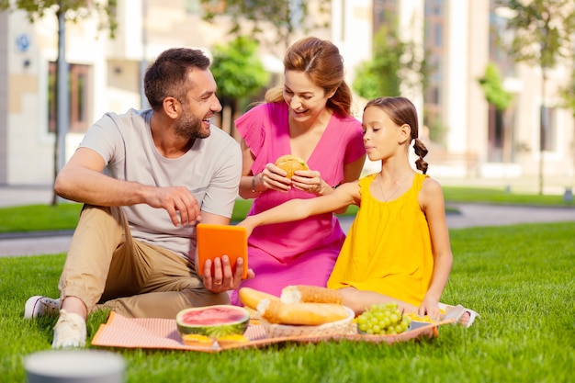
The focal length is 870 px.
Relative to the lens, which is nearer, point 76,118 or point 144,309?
point 144,309

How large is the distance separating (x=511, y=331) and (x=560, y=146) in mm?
43766

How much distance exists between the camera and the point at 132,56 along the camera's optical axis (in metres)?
27.3

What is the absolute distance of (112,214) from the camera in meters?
4.26

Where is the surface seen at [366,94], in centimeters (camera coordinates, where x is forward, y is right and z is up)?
(3416, 312, 383)

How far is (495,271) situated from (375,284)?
2.96 meters

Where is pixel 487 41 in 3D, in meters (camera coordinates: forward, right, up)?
(41.81, 9.61, 7.20)

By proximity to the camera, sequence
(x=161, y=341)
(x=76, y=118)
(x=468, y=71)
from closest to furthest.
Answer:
(x=161, y=341) < (x=76, y=118) < (x=468, y=71)

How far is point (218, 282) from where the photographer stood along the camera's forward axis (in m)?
4.25

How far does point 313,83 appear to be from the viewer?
16.4ft

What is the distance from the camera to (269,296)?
4.12 m

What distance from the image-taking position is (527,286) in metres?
6.20

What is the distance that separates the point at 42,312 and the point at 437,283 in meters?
2.09

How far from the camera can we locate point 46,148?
26.2 meters

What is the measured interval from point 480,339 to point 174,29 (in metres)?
26.2

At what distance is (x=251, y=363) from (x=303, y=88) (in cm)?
198

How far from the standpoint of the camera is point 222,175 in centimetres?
477

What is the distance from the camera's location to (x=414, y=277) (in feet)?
15.6

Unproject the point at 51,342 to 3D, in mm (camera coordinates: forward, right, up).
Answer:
(3988, -1081, -691)

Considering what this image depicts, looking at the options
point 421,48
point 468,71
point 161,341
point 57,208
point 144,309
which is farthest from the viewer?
point 468,71

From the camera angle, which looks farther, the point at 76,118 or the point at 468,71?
the point at 468,71

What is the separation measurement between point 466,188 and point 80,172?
22.1 meters

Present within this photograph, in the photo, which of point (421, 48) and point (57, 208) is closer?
point (57, 208)
